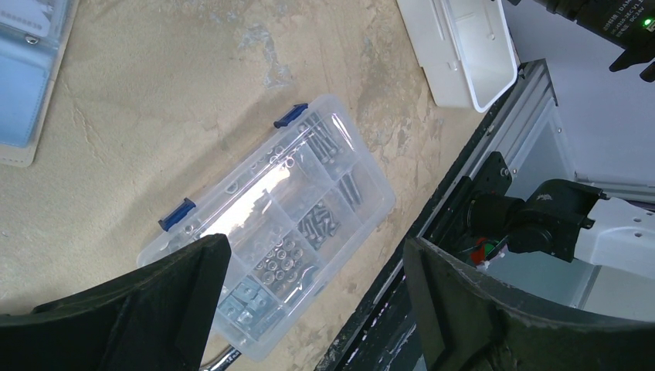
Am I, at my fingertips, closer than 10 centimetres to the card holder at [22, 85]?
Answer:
No
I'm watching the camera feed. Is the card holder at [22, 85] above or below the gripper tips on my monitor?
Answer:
Above
